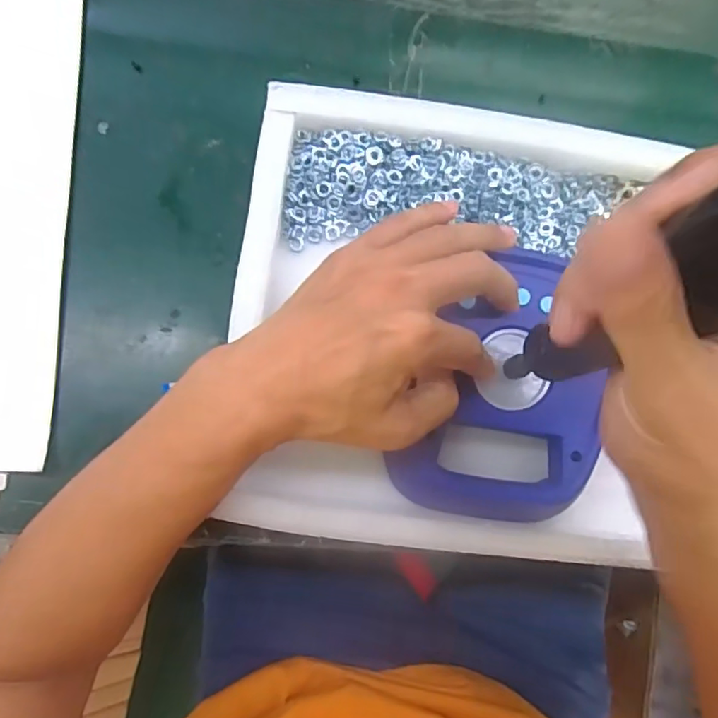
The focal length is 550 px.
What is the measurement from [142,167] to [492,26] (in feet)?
0.96

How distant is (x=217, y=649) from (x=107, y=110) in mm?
456

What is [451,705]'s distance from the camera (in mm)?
427

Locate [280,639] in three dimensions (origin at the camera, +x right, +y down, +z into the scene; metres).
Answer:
(-0.075, 0.269, 0.496)

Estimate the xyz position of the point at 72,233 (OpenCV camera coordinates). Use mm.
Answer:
(-194, -81, 384)

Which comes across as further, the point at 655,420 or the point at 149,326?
the point at 149,326

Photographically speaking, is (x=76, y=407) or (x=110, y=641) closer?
(x=110, y=641)

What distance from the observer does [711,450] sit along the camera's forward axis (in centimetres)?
19.0

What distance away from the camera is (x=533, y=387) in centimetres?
34.7

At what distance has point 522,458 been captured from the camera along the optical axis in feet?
1.21

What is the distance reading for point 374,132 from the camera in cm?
39.1

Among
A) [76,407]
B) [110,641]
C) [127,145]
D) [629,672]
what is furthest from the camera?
[629,672]

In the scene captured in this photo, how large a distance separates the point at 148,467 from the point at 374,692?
278 millimetres

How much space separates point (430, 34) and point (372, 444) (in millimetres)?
333

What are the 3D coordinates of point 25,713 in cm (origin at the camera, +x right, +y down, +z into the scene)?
(-19.2, 20.5, 29.5)

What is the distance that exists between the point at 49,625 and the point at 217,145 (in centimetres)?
33.8

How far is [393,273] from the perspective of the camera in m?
0.29

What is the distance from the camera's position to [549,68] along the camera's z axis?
458mm

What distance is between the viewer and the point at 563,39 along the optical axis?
1.522 feet

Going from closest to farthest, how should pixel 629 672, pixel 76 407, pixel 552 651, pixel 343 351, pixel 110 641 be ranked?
pixel 343 351 → pixel 110 641 → pixel 76 407 → pixel 552 651 → pixel 629 672

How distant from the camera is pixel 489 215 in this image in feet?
1.30

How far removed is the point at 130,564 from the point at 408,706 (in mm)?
266

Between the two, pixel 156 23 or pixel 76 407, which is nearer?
pixel 76 407
